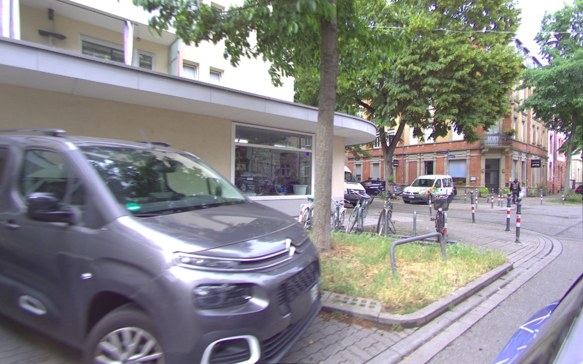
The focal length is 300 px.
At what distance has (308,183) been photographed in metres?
11.3

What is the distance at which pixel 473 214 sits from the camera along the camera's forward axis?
1274 cm

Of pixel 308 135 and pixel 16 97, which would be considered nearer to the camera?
pixel 16 97

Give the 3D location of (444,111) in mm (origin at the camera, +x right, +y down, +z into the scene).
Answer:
(9448, -3876, 18132)

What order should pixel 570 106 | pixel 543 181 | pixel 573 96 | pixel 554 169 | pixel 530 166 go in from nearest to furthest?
pixel 573 96 → pixel 570 106 → pixel 530 166 → pixel 543 181 → pixel 554 169

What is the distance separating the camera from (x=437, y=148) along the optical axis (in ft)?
99.1

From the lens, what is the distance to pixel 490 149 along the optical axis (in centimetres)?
2654

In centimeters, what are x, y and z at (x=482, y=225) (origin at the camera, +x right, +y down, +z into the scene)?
(610, 142, 943)

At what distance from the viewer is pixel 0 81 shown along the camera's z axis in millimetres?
5711

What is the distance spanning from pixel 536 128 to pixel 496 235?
32.0 m

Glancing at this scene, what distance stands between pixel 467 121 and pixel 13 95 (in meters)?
18.5

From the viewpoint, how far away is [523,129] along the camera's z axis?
93.3 ft

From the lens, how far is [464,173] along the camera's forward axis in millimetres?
28077

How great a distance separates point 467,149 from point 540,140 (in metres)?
12.0

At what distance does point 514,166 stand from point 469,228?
23.0 metres

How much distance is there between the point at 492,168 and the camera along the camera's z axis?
2683 centimetres

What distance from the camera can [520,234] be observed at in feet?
26.0

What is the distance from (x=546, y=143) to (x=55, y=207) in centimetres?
4528

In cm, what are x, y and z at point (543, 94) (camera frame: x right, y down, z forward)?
(1805, -570, 2126)

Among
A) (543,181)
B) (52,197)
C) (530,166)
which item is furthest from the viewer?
(543,181)

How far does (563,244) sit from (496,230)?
1.81 m

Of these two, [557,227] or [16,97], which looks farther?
[557,227]
